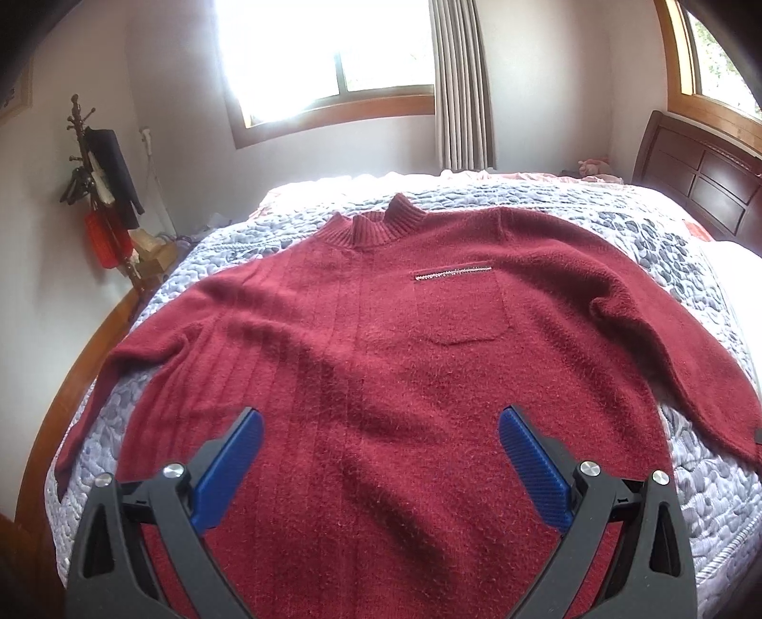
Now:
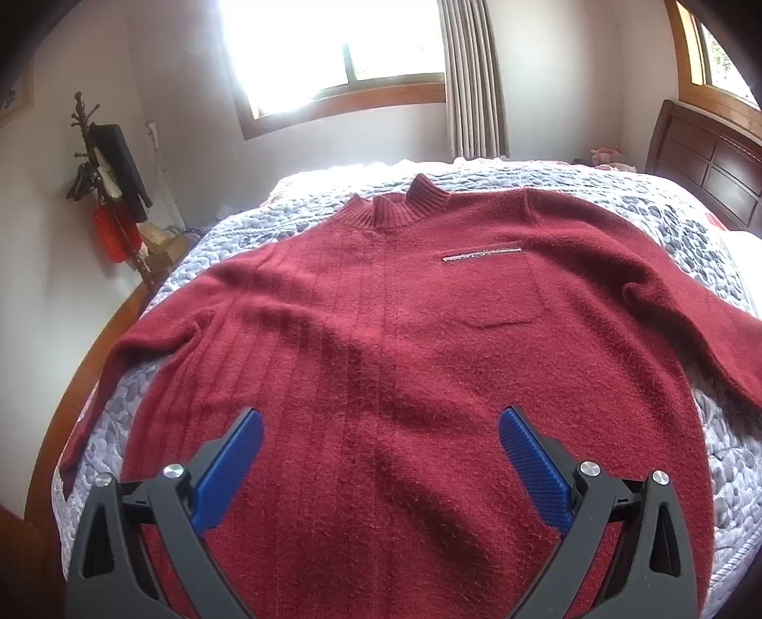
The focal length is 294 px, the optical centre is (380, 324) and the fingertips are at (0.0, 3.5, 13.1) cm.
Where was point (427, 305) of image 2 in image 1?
[397, 322]
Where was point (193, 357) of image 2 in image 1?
[182, 368]
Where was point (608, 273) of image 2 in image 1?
[577, 290]
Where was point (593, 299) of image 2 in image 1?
[558, 317]
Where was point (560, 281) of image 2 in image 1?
[526, 299]
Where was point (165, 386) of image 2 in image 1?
[156, 395]
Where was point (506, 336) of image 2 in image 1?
[469, 353]
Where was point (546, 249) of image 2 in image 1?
[515, 267]
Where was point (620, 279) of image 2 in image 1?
[588, 295]
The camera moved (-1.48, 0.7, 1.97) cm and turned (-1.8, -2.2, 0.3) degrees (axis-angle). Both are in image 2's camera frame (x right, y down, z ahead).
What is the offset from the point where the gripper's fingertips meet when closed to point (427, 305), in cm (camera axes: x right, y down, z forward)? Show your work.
Match in image 1: (397, 322)
Lens distortion: small
Without the rotation = (397, 322) rotated by (1.8, 2.2, -0.3) degrees = (408, 313)
Parallax in x = 408 - 427 = -19 px
Pixels from centre = 408 - 380 = 28 px
Depth = (focal length * move right - pixels from centre * move ahead) / parallax = (294 * (-1.48) - 28 * 1.97) / (-19) = (-435.12 - 55.16) / (-19) = -490.28 / (-19) = 25.8 cm
Right of the camera = (x - centre x) * depth / focal length = (427 - 380) * 25.8 / 294 = 4.1 cm
Down from the camera = (y - centre y) * depth / focal length = (305 - 324) * 25.8 / 294 = -1.7 cm
From the fingertips = (right, down, depth) - fingertips = (4.1, -1.7, 25.8) - (0.0, 3.5, 13.1) = (4.1, -5.2, 12.7) cm
If I closed now, would that point be between the fingertips? no
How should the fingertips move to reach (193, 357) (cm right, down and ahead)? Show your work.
Match in image 1: (182, 368)
Lens distortion: too large to triangulate
Depth by eye ~ 22.5 cm
Right of the camera ~ -16.9 cm
Down from the camera ~ 3.0 cm
From the fingertips = (right, down, depth) - fingertips = (-16.9, 3.0, 22.5) - (0.0, 3.5, 13.1) = (-16.9, -0.5, 9.4) cm
If I closed now, would that point be between the fingertips? no
